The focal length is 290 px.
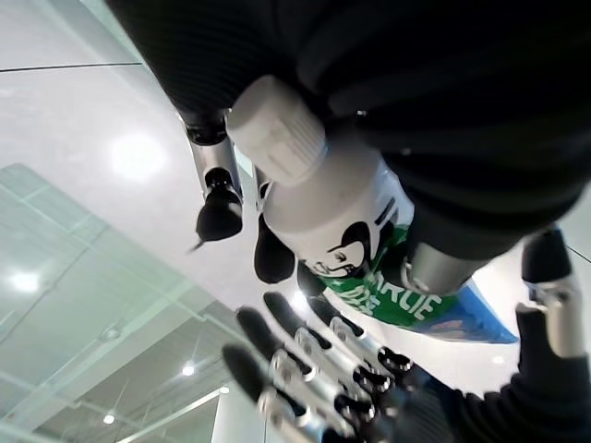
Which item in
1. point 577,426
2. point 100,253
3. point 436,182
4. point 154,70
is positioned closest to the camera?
point 436,182

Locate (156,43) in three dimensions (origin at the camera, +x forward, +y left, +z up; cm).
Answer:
(6.7, 3.4, 4.5)

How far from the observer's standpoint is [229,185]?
0.471 ft

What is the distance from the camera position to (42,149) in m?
0.807

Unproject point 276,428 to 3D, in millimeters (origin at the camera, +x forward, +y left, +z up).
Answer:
(141, 13, -92)

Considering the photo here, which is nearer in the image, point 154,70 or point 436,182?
point 436,182

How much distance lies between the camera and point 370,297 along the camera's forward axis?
122mm

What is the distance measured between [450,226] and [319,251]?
4.4 centimetres

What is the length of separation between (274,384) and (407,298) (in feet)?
0.281

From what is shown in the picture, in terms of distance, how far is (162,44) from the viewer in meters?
0.066

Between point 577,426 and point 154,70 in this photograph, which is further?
point 577,426

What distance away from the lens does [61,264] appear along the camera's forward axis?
92.7 centimetres

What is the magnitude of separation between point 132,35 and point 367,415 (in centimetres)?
18.1

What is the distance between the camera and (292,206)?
0.093 m

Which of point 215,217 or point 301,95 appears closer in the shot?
point 301,95

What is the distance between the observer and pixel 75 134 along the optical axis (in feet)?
2.676

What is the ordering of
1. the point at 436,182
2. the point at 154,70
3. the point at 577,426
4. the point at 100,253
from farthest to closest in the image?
1. the point at 100,253
2. the point at 577,426
3. the point at 154,70
4. the point at 436,182

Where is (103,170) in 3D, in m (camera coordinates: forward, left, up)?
(0.849, 0.581, 0.200)

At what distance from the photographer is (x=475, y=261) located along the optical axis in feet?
0.257

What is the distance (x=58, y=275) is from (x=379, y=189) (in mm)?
1185

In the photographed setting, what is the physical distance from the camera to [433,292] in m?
0.097

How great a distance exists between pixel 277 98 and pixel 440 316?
110mm

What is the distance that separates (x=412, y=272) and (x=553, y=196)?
50 mm
